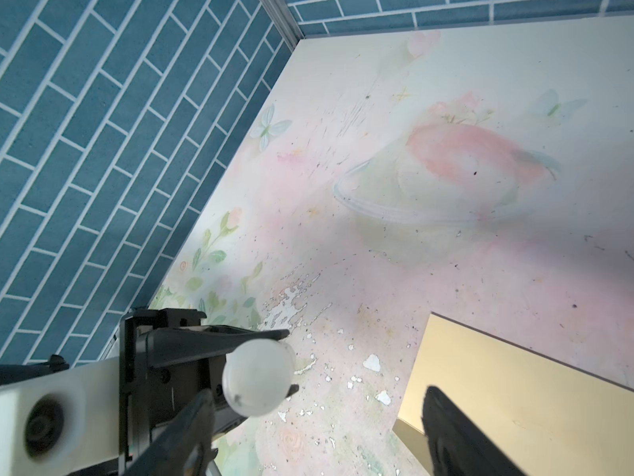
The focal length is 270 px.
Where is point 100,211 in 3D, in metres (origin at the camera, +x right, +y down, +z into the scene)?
(-0.428, -0.047, 0.528)

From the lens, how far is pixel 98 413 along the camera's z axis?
135mm

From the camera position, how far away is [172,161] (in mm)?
590

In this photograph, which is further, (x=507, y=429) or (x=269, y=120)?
(x=269, y=120)

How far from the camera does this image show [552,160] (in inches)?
11.69

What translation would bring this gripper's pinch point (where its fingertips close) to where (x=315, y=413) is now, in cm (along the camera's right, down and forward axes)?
(0.0, 15.3, 23.7)

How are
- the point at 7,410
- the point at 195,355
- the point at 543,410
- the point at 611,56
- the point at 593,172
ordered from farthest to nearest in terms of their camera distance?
1. the point at 611,56
2. the point at 593,172
3. the point at 543,410
4. the point at 195,355
5. the point at 7,410

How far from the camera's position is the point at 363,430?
29.6cm

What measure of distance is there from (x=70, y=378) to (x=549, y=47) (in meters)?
0.533

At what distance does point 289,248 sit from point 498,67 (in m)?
0.372

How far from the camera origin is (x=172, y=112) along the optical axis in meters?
0.560

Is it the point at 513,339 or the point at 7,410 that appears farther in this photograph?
the point at 513,339

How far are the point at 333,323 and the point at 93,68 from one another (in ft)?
1.824

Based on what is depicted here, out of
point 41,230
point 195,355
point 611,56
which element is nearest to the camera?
point 195,355

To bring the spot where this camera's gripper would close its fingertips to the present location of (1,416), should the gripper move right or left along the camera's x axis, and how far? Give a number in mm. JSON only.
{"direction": "left", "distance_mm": 106}

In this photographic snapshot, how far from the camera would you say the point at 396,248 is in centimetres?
35.1

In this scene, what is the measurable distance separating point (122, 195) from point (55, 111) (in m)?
0.157

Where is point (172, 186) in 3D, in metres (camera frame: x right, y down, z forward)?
(-0.327, -0.107, 0.607)

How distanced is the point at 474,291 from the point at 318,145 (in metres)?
0.334

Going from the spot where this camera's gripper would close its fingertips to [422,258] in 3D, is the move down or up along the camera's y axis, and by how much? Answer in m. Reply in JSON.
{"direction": "up", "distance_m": 0.030}

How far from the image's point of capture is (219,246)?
1.765ft

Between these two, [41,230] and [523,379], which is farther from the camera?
[41,230]

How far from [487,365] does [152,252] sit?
66.6cm

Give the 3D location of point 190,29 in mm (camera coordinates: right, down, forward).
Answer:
(-247, -379, 536)

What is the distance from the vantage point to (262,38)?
2.099ft

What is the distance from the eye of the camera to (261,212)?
0.509m

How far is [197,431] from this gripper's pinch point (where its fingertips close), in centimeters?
3.7
